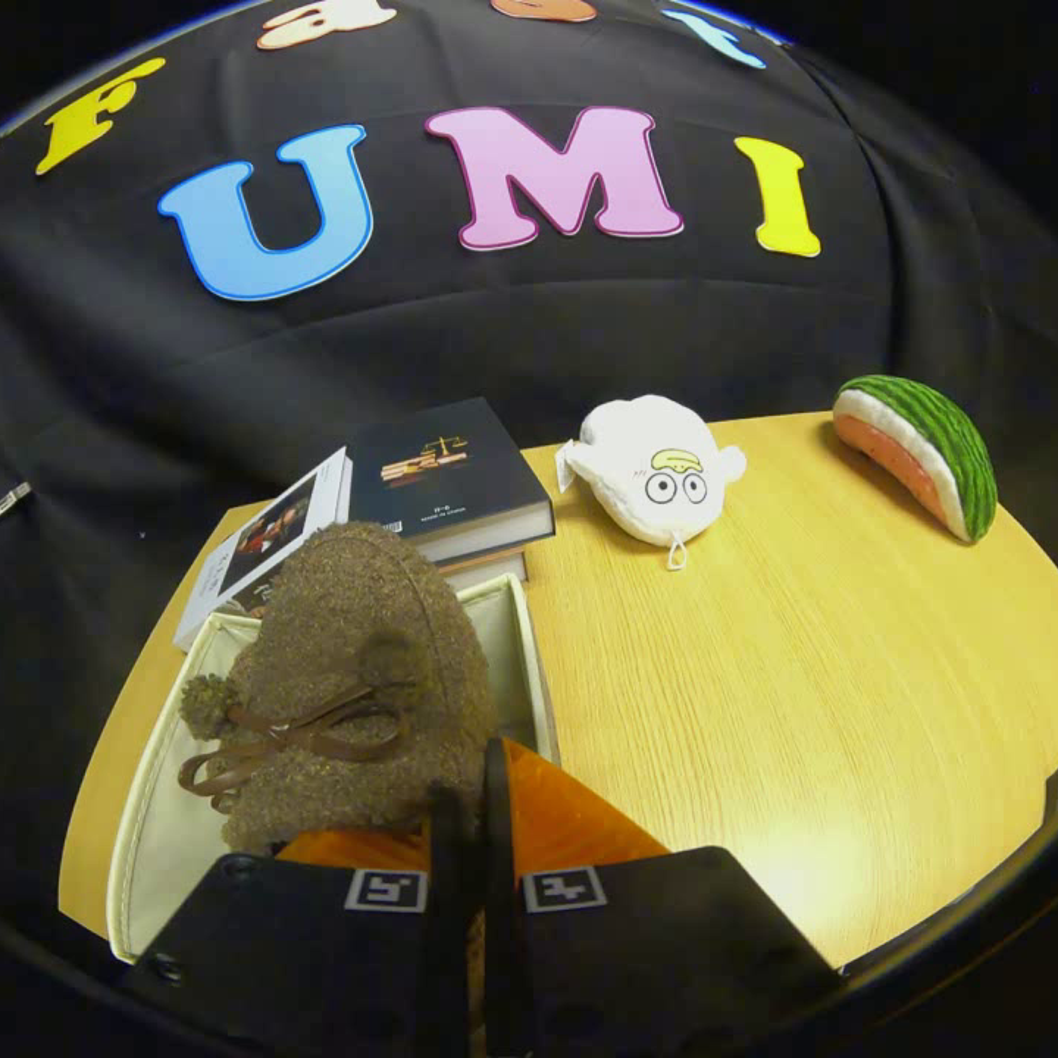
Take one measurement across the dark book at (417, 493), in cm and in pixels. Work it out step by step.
True span ≈ 16.5 cm
Opposite edges: (347, 513), (527, 463)
Apparent span = √((527 − 347)² + (513 − 463)²) = 187 px
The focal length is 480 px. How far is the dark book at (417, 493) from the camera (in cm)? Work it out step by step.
Depth = focal length × true span ÷ apparent span = 480 × 16.5 ÷ 187 = 42.4 cm
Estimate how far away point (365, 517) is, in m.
0.396
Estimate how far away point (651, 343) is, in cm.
68.0
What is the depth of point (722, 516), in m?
0.487
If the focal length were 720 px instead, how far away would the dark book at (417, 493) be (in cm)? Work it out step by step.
Depth = focal length × true span ÷ apparent span = 720 × 16.5 ÷ 187 = 63.5 cm
